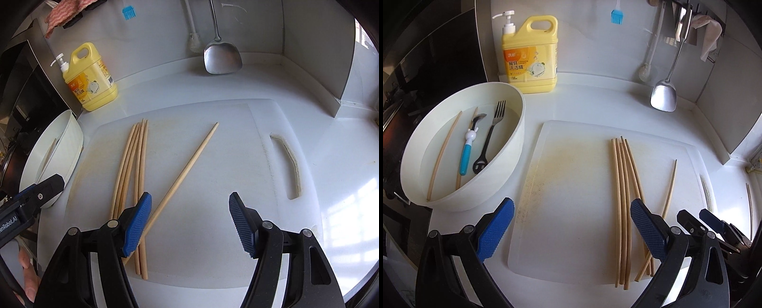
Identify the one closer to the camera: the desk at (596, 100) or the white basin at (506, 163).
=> The white basin.
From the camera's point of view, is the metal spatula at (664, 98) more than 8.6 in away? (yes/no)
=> Yes.
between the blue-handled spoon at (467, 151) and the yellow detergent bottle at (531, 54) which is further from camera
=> The yellow detergent bottle.
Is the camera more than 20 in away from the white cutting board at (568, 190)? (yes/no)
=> No.
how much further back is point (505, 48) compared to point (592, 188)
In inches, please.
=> About 1.5 in.
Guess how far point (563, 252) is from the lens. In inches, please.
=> About 5.9 in.
